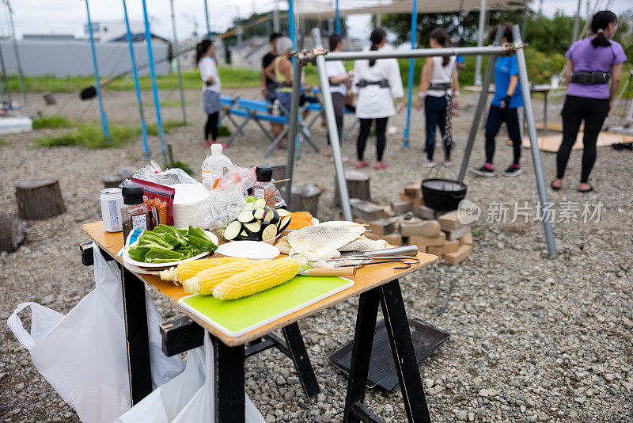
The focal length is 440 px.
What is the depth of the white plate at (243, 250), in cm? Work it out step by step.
Edge pixels: (217, 247), (280, 252)
Physical span: about 22.0 cm
Apparent span = sqrt((280 - 217)^2 + (252 - 247)^2) = 63 px
Depth = focal length * physical span / apparent span = 440 * 22.0 / 63 = 153.7 cm
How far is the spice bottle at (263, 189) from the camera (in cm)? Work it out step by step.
Edge pixels: (266, 165), (267, 205)
Physical span: about 17.4 cm
Apparent span = sqrt((267 - 266)^2 + (205 - 165)^2) = 40 px
Depth = focal length * physical span / apparent span = 440 * 17.4 / 40 = 191.4 cm
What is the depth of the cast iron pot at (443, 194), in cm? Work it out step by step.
Edge pixels: (421, 190), (467, 190)
Physical span: about 39.4 cm
Apparent span = 467 - 421 = 46 px
Depth = focal length * physical span / apparent span = 440 * 39.4 / 46 = 376.9 cm
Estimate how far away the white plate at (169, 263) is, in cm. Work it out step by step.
Edge pixels: (119, 253), (218, 244)
Physical span: about 32.2 cm
Apparent span = sqrt((218 - 119)^2 + (253 - 244)^2) = 99 px
Depth = focal length * physical span / apparent span = 440 * 32.2 / 99 = 143.1 cm
